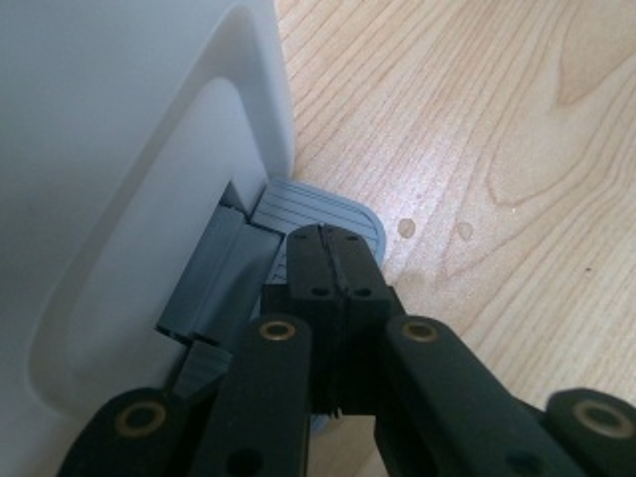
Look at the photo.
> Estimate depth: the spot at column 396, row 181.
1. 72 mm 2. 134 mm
2.
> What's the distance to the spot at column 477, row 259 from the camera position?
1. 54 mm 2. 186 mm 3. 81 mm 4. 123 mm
4.
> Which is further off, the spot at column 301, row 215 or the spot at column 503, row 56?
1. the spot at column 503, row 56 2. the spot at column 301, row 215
1.
